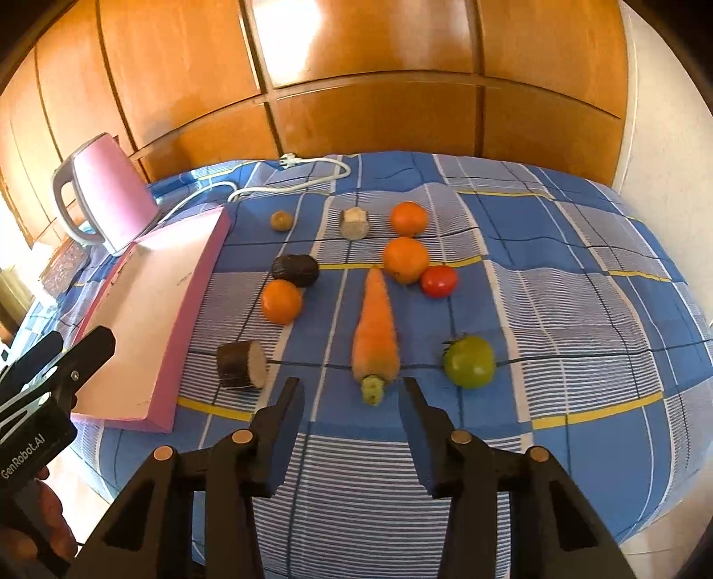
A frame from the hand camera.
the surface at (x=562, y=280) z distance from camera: 0.21m
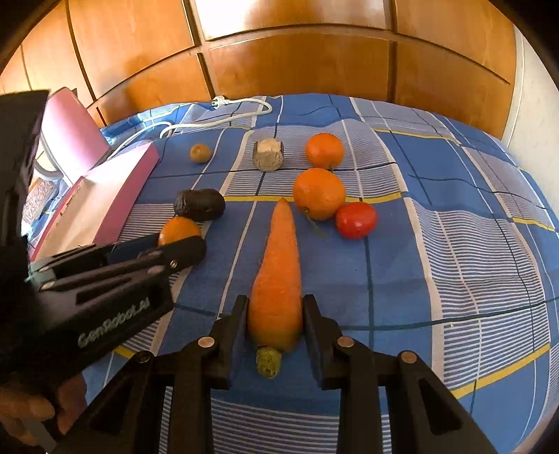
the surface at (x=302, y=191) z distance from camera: 0.15m
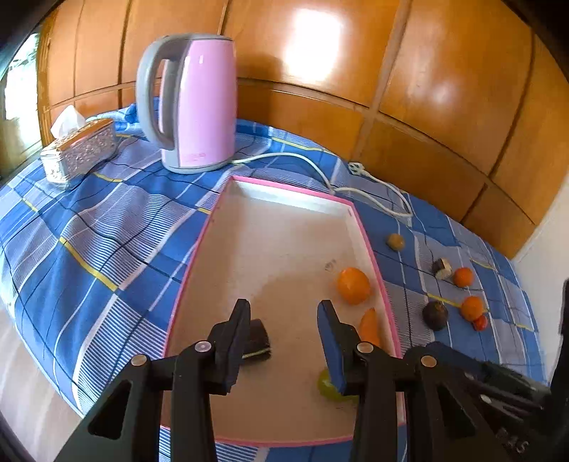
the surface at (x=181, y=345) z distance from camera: 0.14m
